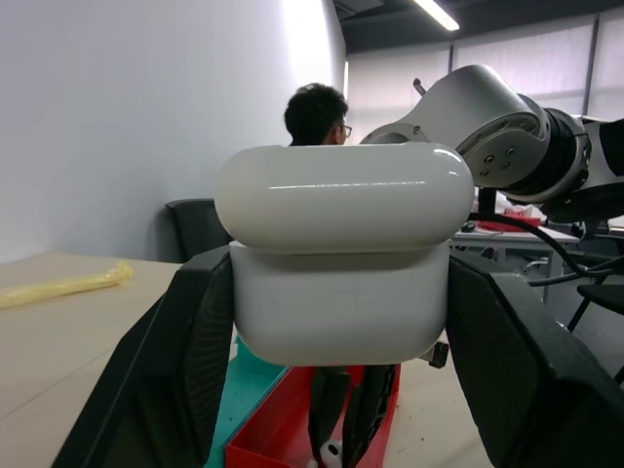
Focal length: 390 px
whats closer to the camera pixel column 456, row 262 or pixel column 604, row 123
pixel column 456, row 262
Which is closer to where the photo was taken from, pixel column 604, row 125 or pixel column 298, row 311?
pixel column 298, row 311
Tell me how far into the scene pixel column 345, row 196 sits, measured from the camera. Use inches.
about 2.9 in
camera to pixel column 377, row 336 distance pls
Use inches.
about 3.3 in
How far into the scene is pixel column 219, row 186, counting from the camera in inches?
about 3.1 in
